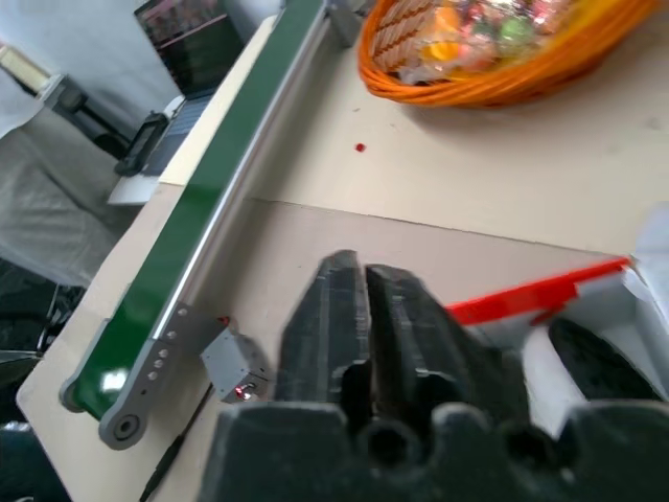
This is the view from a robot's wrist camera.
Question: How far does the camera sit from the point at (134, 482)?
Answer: Approx. 0.376 m

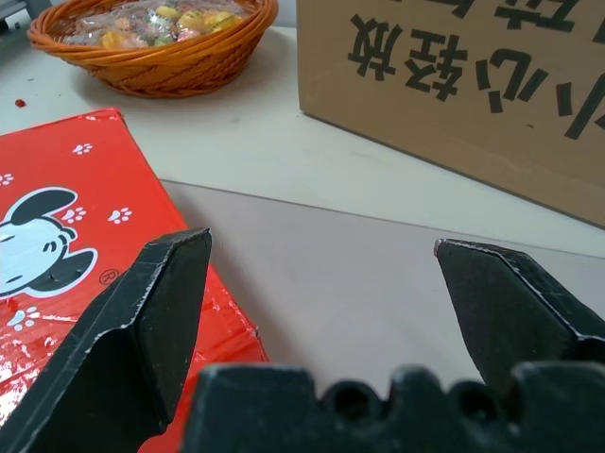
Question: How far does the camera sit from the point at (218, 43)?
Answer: Approx. 0.367 m

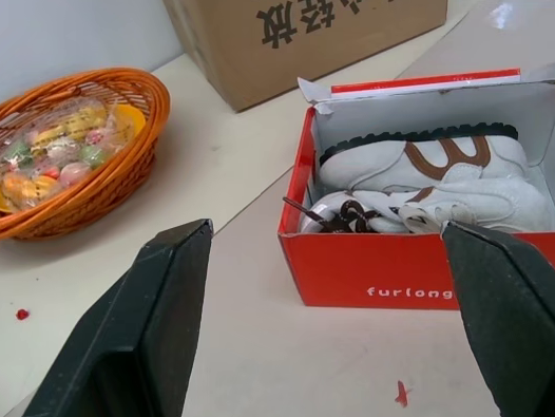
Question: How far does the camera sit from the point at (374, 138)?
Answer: Approx. 0.328 m

